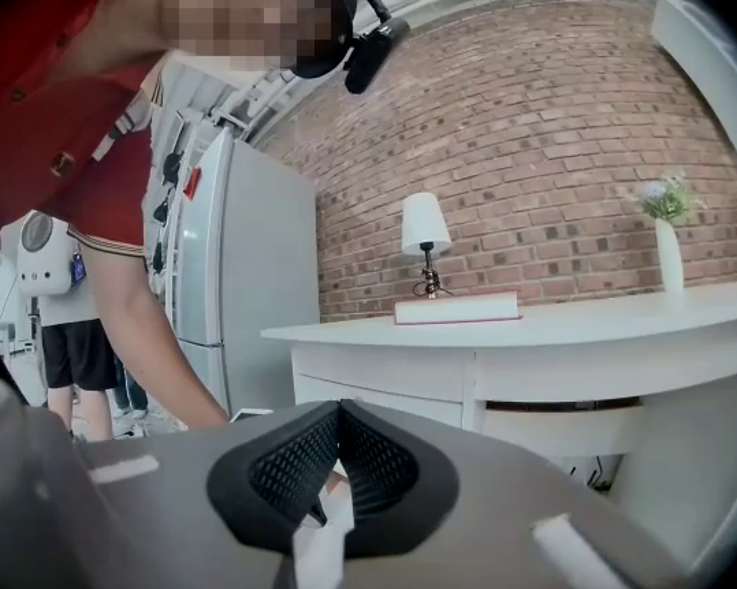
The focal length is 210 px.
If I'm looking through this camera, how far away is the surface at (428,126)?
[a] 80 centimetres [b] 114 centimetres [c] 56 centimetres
a
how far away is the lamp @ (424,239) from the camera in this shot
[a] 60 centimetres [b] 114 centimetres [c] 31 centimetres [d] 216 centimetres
a
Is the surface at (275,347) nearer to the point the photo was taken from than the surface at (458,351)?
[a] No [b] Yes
a
